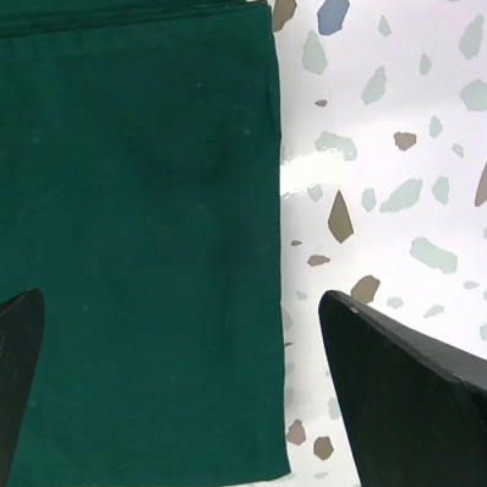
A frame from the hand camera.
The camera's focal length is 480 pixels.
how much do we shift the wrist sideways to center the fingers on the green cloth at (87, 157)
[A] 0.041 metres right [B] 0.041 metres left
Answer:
B
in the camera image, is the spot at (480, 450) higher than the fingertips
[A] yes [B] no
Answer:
B
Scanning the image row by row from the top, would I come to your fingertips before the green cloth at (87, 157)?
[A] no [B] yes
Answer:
A
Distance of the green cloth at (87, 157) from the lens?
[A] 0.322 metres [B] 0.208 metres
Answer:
B
